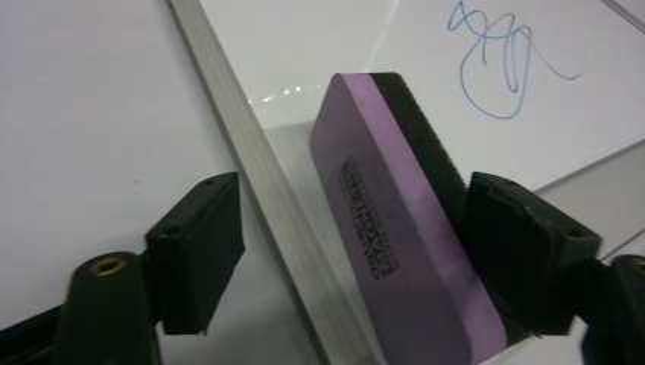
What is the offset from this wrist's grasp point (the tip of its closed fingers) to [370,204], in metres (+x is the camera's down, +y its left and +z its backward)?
(0.001, -0.008, -0.012)

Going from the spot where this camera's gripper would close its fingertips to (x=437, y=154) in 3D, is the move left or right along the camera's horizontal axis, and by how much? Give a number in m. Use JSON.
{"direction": "right", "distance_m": 0.027}

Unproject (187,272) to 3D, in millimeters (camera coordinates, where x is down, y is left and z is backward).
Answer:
(18, 28, -67)

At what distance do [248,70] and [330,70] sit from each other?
0.051 metres

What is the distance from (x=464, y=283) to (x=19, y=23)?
25.1cm

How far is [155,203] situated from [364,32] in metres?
0.180

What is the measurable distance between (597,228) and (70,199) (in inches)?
10.50

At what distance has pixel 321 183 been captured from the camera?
0.162 metres

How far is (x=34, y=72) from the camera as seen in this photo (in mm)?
166

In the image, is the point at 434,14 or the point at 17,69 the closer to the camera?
the point at 17,69

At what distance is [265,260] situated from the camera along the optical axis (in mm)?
142

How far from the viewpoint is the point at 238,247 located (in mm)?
94

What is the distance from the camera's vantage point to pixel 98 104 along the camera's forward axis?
164 millimetres

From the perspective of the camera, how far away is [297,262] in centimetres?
13.6

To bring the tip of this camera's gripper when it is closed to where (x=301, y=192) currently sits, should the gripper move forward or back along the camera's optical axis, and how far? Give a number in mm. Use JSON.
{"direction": "forward", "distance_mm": 45}

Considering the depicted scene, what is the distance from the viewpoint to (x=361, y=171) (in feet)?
0.421

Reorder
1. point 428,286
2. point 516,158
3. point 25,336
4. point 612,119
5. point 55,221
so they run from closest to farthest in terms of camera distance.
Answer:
point 25,336, point 428,286, point 55,221, point 516,158, point 612,119

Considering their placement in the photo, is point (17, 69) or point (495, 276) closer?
point (495, 276)

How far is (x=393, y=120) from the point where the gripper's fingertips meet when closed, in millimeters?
37

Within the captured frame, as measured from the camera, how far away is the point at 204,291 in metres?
0.073

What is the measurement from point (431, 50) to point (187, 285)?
0.236m

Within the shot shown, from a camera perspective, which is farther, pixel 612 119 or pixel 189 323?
pixel 612 119

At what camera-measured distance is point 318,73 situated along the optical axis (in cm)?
20.3

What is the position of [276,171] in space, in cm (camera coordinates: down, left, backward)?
(-0.6, 2.2, -15.7)

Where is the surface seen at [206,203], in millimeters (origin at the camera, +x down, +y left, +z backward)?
(5, 28, -80)

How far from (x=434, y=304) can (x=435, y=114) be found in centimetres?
13.9

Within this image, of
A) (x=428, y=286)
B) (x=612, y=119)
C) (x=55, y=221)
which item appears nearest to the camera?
(x=428, y=286)
